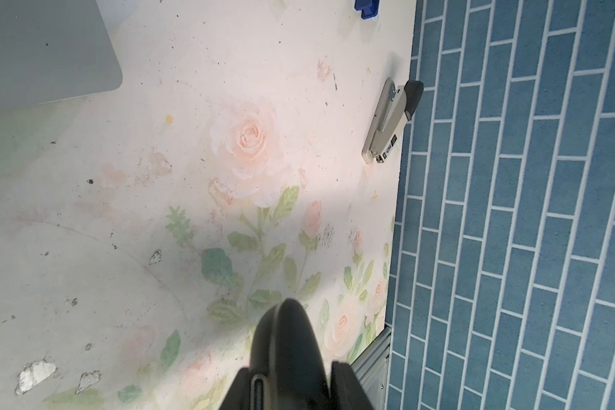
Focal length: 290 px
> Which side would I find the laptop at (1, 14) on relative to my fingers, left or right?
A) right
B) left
B) left
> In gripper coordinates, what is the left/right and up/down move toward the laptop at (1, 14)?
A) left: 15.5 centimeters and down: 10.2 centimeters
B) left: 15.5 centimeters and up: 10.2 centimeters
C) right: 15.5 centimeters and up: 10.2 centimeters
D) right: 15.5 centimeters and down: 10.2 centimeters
B) left: 15.5 centimeters and up: 10.2 centimeters
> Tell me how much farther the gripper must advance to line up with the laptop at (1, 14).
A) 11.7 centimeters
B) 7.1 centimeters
A) 11.7 centimeters
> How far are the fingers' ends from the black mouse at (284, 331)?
1.7 centimeters
